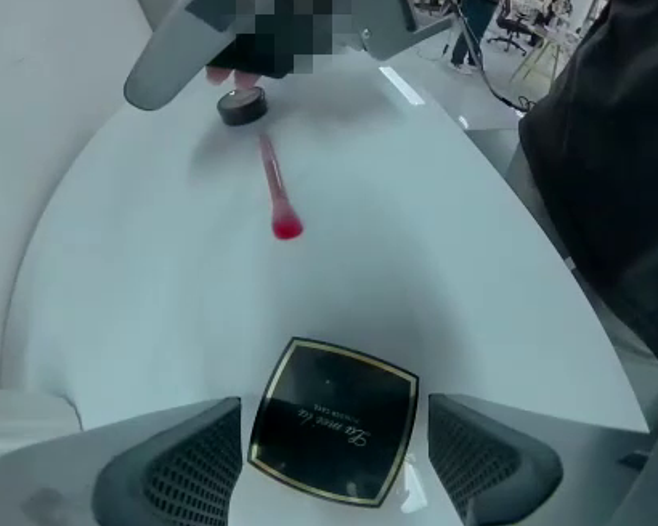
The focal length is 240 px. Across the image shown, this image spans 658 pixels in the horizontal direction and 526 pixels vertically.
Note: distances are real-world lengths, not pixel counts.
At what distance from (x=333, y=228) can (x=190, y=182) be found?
13.2 cm

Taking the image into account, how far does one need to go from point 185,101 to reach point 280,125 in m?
0.169

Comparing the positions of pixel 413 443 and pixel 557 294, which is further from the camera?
pixel 557 294

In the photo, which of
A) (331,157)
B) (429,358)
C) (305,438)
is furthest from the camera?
(331,157)

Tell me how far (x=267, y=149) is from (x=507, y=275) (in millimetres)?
200

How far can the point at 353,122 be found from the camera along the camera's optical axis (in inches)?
7.89

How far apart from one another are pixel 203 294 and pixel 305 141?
143 millimetres

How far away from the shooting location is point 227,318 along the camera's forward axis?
13.1 centimetres

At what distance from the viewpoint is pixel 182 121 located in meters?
0.235

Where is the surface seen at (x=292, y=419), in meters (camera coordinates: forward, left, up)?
(0.094, 0.016, -0.069)

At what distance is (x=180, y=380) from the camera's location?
0.117m

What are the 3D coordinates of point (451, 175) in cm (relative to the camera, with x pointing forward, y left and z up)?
(16.6, -9.1, 6.7)

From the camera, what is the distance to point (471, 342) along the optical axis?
0.377 ft

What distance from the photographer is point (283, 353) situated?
0.366ft

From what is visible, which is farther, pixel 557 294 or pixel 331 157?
pixel 331 157

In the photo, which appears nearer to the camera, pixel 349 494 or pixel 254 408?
pixel 349 494

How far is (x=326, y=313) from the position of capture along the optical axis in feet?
0.422

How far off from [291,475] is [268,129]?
0.250m

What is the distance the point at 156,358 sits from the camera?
0.123 m

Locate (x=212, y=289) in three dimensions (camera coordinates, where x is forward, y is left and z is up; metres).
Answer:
(0.140, 0.071, -0.016)

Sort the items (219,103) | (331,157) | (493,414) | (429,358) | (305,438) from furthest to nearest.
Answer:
(219,103) > (331,157) > (429,358) > (305,438) > (493,414)

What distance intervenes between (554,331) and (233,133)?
295 mm

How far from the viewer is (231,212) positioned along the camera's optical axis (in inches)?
6.50
